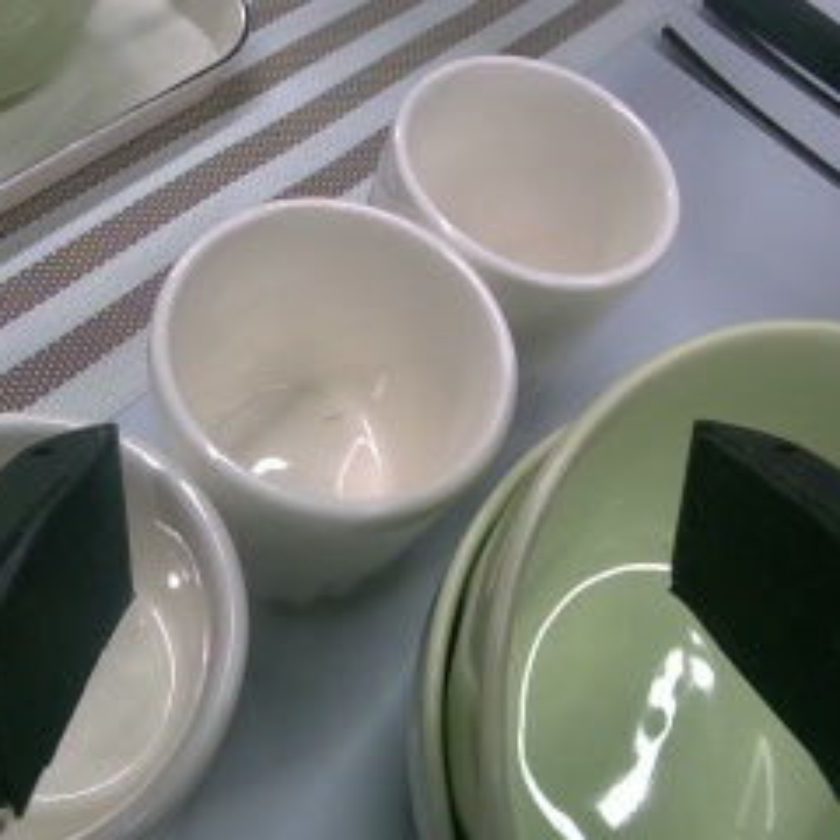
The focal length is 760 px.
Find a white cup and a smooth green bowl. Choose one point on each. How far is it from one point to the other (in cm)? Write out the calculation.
White cup: pixel (330, 348), depth ≈ 17.4 cm
Smooth green bowl: pixel (631, 743), depth ≈ 16.0 cm
Difference across the image ≈ 10.6 cm
Depth difference = 17.4 - 16.0 = 1.4 cm
Total distance = √(difference across the image² + depth difference²) = √(10.6² + 1.4²) = 10.7 cm
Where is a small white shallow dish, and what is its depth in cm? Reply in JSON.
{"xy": [152, 722], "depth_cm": 15.8}
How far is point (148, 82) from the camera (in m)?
0.233
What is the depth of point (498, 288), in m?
0.146
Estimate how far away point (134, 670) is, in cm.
16.1
